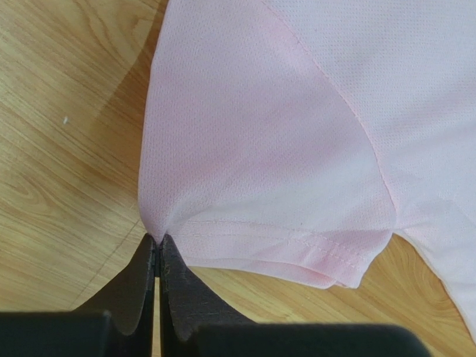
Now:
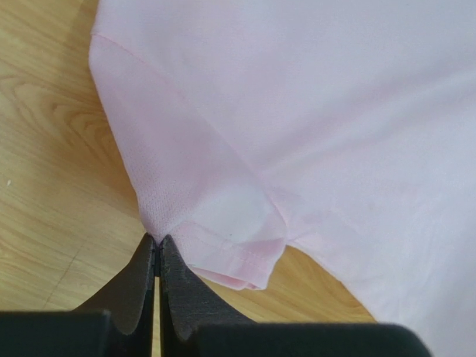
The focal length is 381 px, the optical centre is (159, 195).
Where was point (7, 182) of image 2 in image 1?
[63, 119]
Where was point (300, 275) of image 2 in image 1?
[391, 269]
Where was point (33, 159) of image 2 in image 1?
[99, 91]
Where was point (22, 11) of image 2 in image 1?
out of view
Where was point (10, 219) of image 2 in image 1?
[63, 167]
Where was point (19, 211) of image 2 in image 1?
[75, 159]
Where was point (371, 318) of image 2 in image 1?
[457, 324]
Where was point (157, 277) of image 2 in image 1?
on the gripper
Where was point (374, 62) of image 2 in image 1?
out of view
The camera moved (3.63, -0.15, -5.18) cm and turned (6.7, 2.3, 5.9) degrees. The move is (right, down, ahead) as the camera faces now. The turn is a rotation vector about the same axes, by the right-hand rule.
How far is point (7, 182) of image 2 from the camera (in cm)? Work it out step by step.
Same point in image 1: (63, 119)
Lens distortion: small
Without the rotation = (63, 119) rotated by (-6.7, -2.3, -5.9) degrees = (43, 175)
Shift in x = 43 − 7 = 36 px
Pixels from centre = 43 − 159 = -116 px
Depth = (focal length × move right − pixels from centre × move ahead) ÷ shift = (381 × 3.63 − (-116) × (-5.18)) ÷ 36 = (1383.03 − 600.88) ÷ 36 = 782.15 ÷ 36 = 21.7 cm
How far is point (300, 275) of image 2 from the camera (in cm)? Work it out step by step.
Same point in image 1: (391, 269)
Lens distortion: small
Without the rotation = (391, 269) rotated by (-6.7, -2.3, -5.9) degrees = (385, 290)
Shift in x = 385 − 300 = 85 px
Pixels from centre = 385 − 159 = 226 px
Depth = (focal length × move right − pixels from centre × move ahead) ÷ shift = (381 × 3.63 − 226 × (-5.18)) ÷ 85 = (1383.03 − (-1170.68)) ÷ 85 = 2553.71 ÷ 85 = 30.0 cm
